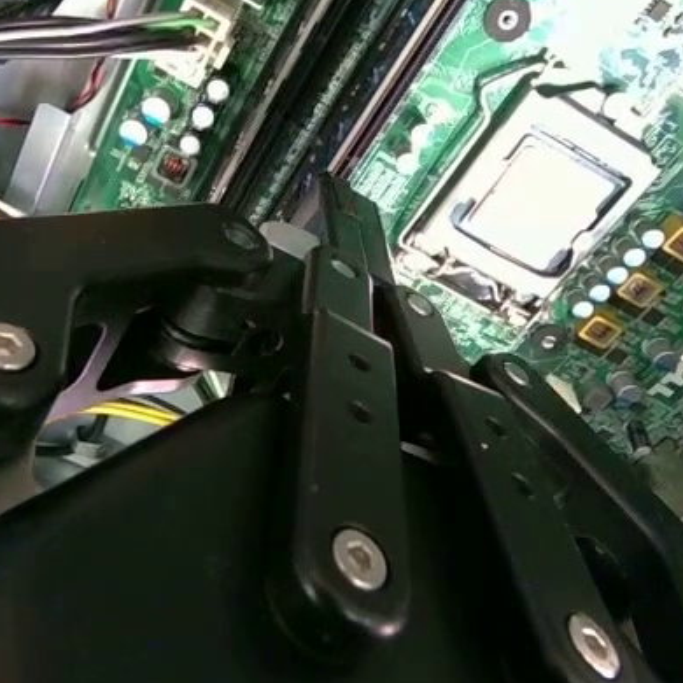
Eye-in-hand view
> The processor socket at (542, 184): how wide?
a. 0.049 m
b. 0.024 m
a.
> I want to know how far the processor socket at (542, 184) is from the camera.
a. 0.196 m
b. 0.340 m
a.
